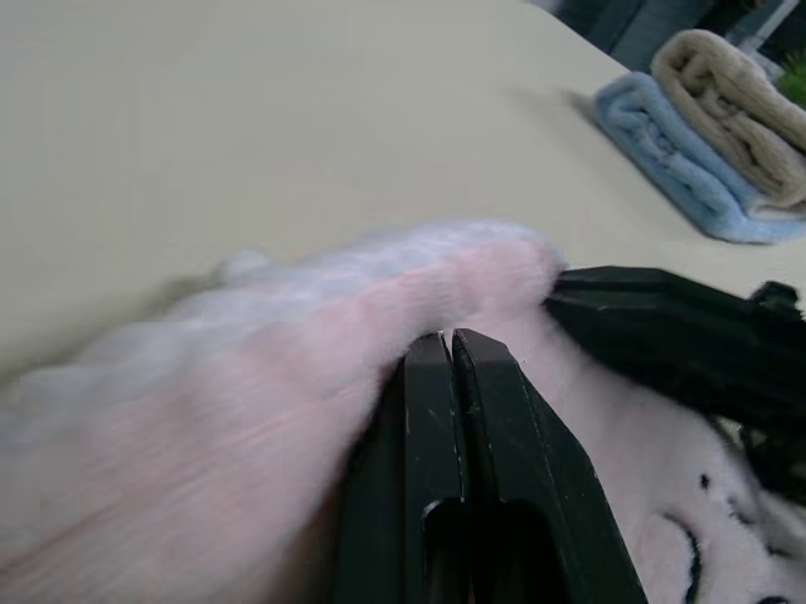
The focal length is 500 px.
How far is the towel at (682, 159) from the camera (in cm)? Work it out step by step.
Real span ≈ 16.5 cm
Endpoints: (606, 87), (770, 242)
Apparent span = sqrt((770 - 606)^2 + (242 - 87)^2) = 226 px
Distance = focal length * real span / apparent span = 500 * 16.5 / 226 = 36.5 cm
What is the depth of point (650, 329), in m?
0.128
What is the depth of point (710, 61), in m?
0.344
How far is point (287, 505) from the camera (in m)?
0.062
